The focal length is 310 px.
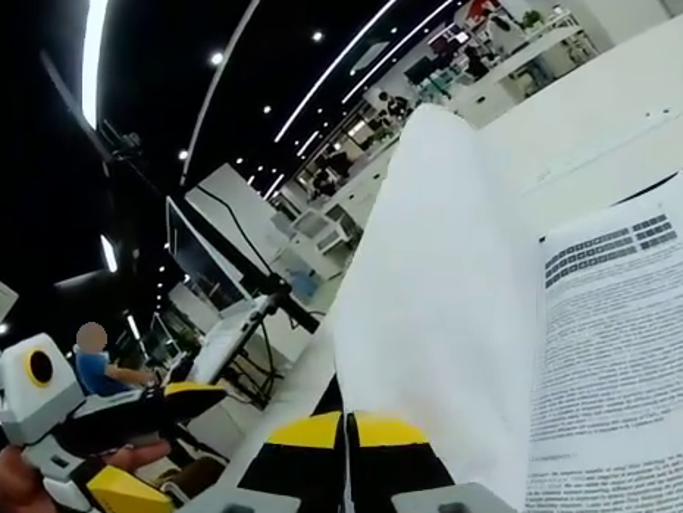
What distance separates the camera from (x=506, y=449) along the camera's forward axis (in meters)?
0.129

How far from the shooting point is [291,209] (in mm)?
5347

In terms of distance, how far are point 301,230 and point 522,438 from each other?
3434 millimetres

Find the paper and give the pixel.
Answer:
(432,288)

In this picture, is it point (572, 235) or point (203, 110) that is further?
point (203, 110)

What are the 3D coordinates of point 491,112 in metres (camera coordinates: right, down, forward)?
(1.049, -1.037, 1.849)

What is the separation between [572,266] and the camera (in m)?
0.208

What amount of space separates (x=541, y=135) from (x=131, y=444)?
0.730m

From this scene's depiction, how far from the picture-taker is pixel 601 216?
0.214 m

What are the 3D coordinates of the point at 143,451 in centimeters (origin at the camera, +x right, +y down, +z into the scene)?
(-15.4, 14.7, 16.7)

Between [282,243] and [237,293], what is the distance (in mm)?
4004

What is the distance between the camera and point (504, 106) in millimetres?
1765

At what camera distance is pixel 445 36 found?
371.4cm

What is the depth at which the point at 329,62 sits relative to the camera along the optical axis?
450.8cm

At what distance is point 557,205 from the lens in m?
0.298

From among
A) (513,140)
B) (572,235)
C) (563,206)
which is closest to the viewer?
(572,235)

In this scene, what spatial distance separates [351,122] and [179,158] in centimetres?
313.8
